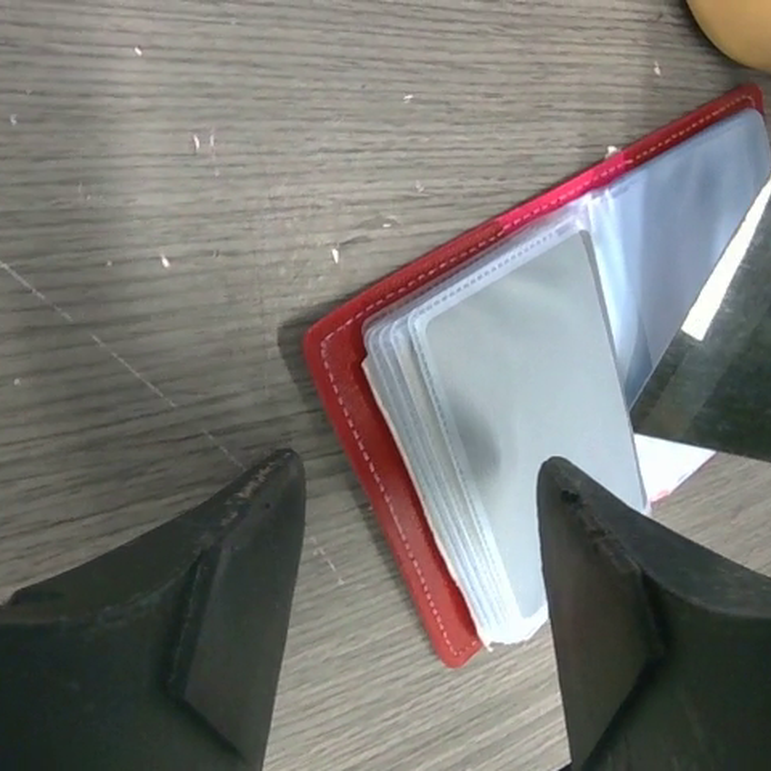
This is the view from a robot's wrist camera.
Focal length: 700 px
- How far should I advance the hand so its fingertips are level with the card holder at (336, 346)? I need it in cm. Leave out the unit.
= 1.6
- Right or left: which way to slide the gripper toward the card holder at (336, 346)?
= left
